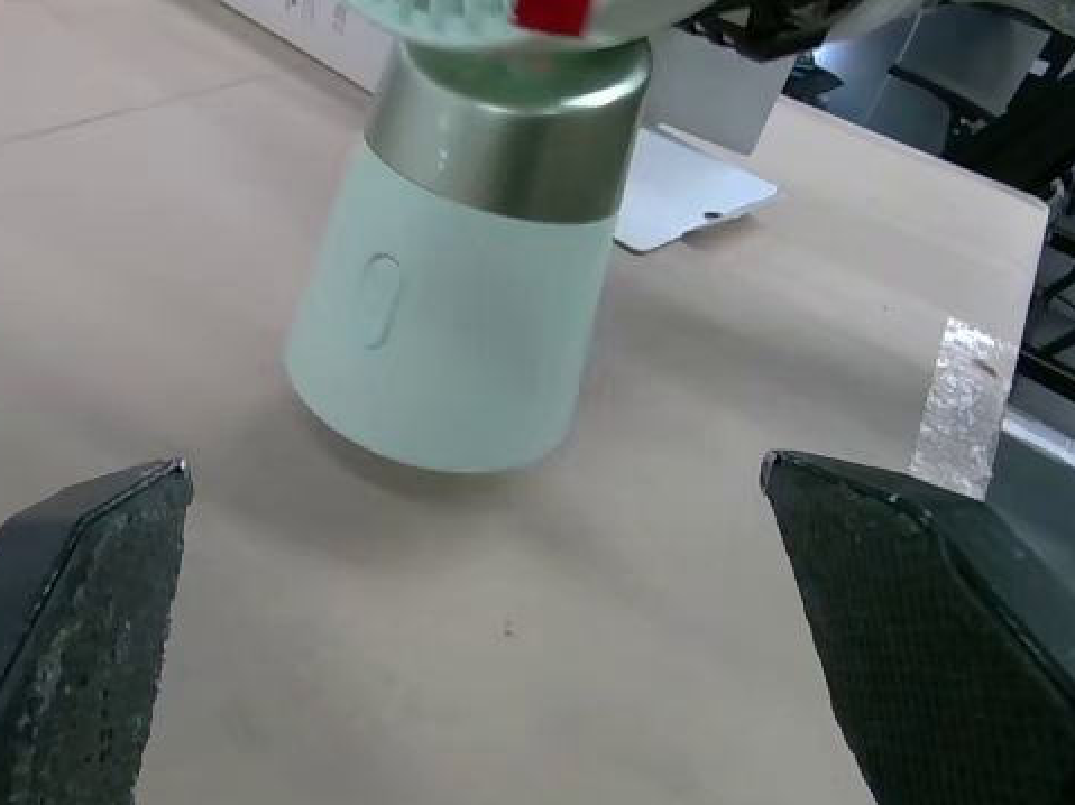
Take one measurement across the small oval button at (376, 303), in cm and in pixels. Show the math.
Physical size ~ 2.3 cm
Opposite edges: (368, 345), (386, 255)
Apparent size = sqrt((386 - 368)**2 + (345 - 255)**2) = 92 px
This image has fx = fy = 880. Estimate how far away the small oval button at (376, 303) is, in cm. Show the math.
Distance from the camera = focal length * physical size / apparent size = 880 * 2.3 / 92 = 22.0 cm
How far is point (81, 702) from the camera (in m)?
0.069
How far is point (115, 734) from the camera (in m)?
0.075
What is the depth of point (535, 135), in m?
0.192
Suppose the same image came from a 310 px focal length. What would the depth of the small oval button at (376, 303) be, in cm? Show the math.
Distance from the camera = focal length * physical size / apparent size = 310 * 2.3 / 92 = 7.8 cm
